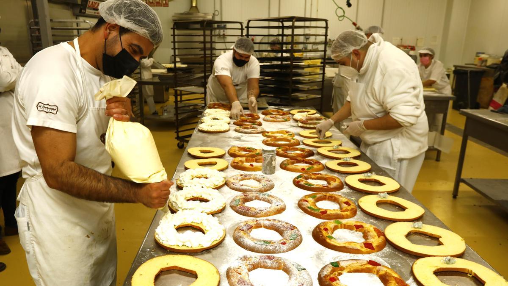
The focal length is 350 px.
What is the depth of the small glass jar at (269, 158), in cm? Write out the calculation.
Edges: (269, 146), (268, 174)
Physical size ≈ 17.9 cm
Apparent size = √((269 - 268)² + (174 - 146)²) = 28 px
Depth = focal length × physical size / apparent size = 350 × 17.9 / 28 = 223.7 cm
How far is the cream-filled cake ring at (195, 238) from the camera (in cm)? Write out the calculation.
Edges: (154, 231), (225, 231)
Physical size ≈ 30.2 cm
Apparent size = 225 - 154 = 71 px
Depth = focal length × physical size / apparent size = 350 × 30.2 / 71 = 148.9 cm
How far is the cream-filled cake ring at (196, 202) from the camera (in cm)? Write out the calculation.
Edges: (169, 198), (226, 202)
Physical size ≈ 29.1 cm
Apparent size = √((226 - 169)² + (202 - 198)²) = 57 px
Depth = focal length × physical size / apparent size = 350 × 29.1 / 57 = 178.7 cm
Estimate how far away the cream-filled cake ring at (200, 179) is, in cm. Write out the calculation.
Edges: (176, 179), (226, 180)
Physical size ≈ 29.1 cm
Apparent size = √((226 - 176)² + (180 - 179)²) = 50 px
Depth = focal length × physical size / apparent size = 350 × 29.1 / 50 = 203.7 cm
